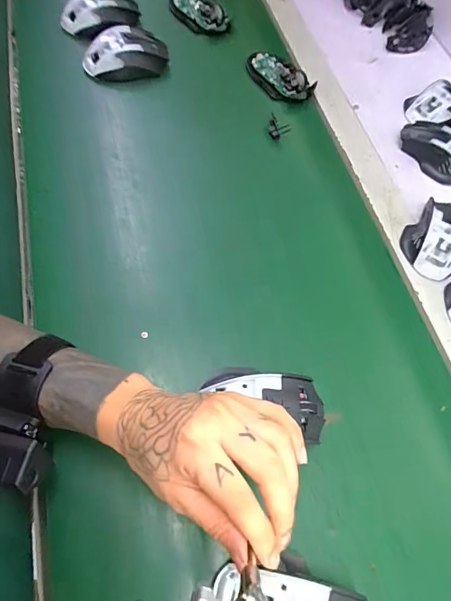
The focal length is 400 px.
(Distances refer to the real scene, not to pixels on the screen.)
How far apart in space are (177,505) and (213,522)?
0.024 metres

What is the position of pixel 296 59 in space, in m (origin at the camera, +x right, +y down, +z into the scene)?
(0.113, -0.382, 0.635)

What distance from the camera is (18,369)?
28.1 cm

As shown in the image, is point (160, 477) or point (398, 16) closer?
point (160, 477)

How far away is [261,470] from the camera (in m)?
0.228

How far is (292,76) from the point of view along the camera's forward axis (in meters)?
0.589

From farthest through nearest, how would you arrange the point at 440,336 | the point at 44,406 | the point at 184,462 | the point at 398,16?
the point at 398,16 → the point at 440,336 → the point at 44,406 → the point at 184,462

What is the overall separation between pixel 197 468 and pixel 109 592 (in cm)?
18.0

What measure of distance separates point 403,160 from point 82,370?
50.8cm

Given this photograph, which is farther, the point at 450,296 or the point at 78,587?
the point at 450,296

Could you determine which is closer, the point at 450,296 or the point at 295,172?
the point at 450,296

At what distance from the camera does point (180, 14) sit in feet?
2.031

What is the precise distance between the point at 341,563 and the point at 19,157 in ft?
1.751

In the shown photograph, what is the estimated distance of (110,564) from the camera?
1.060 feet

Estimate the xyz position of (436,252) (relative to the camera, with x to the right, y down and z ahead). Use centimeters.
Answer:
(24.6, -5.6, 46.6)

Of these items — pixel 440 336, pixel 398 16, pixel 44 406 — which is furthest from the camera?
pixel 398 16

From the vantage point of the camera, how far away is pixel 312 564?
324 millimetres

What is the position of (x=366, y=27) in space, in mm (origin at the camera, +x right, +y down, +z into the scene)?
(248, -480, 704)

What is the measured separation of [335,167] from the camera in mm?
733

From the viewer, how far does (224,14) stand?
1.994ft

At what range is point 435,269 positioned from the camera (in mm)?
466

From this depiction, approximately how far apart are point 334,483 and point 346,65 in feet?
2.210

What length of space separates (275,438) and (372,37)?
0.762 meters
